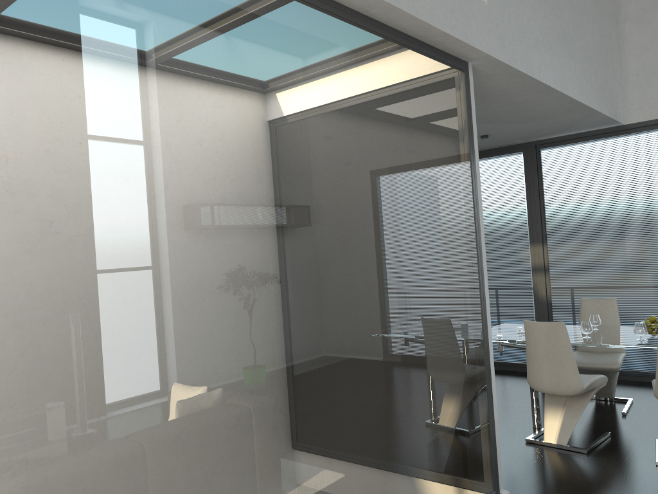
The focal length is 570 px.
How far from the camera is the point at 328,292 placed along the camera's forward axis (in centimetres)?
239

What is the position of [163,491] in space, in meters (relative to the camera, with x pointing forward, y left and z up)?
(1.74, 0.50, -0.75)

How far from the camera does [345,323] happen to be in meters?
2.46

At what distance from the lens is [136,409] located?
1686 mm

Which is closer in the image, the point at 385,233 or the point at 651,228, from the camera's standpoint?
the point at 385,233

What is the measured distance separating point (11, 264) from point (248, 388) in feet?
2.96

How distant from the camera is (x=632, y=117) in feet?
19.5

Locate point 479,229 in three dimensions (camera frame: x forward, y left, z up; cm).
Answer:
(352, -93, 11)

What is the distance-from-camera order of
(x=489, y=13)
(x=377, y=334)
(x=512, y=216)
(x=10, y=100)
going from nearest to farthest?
(x=10, y=100), (x=377, y=334), (x=489, y=13), (x=512, y=216)

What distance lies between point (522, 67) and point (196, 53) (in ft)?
8.67

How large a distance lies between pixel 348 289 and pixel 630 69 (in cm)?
503

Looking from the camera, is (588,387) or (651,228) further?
(651,228)

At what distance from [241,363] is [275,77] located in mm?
1098

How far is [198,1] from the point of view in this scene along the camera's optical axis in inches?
77.0

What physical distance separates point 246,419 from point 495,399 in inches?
81.3

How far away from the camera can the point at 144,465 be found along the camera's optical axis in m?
1.70

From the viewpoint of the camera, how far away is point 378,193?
2712mm

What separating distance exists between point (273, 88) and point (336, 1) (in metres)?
0.64

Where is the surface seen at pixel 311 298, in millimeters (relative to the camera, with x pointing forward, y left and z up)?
(2307, 69, -209)

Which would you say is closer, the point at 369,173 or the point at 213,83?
the point at 213,83

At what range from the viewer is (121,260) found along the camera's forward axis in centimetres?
168

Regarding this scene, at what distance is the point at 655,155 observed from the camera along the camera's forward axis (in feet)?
19.2

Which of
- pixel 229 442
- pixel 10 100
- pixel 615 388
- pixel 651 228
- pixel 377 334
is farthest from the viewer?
pixel 651 228
